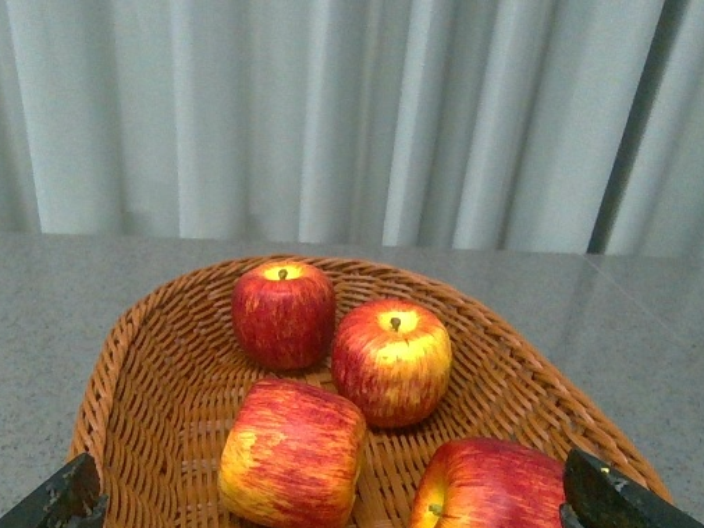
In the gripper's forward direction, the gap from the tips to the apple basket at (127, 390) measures 16.6 centimeters.
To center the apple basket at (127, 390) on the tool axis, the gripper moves 8.5 centimeters to the left and 10.1 centimeters down.
